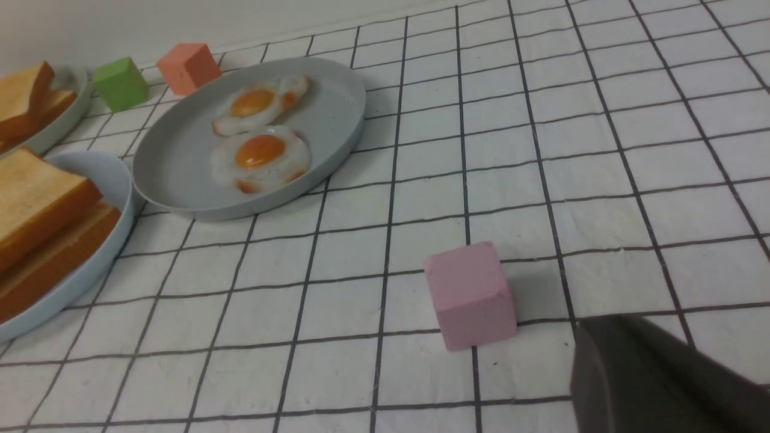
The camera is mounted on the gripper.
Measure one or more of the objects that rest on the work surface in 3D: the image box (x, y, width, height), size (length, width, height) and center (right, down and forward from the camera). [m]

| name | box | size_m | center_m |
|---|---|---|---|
| pink cube | [424, 242, 93, 109] | [0.035, 0.034, 0.035] | [0.041, 0.041, 0.263] |

